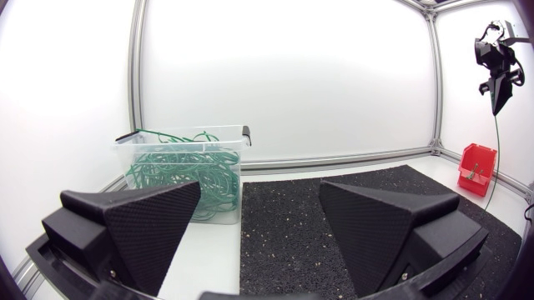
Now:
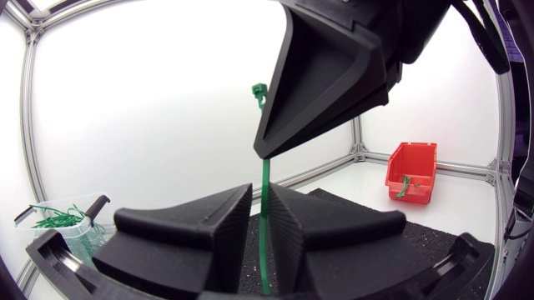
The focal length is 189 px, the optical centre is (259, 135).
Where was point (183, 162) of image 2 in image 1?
[305, 117]
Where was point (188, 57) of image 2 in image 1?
[320, 29]
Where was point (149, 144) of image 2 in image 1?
[278, 95]
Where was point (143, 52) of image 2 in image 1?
[279, 16]
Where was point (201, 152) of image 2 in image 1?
[322, 111]
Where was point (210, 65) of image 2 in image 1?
[337, 40]
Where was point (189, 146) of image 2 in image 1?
[313, 104]
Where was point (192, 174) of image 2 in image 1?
[310, 129]
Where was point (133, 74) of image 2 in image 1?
[269, 32]
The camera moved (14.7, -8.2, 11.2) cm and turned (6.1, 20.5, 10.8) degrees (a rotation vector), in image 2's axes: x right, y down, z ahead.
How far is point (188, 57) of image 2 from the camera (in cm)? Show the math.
In image 1: (320, 29)
Lens distortion: too large to triangulate
Estimated depth ≈ 52.1 cm
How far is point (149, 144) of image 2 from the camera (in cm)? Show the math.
In image 1: (278, 95)
Lens distortion: too large to triangulate
Estimated depth ≈ 48.8 cm
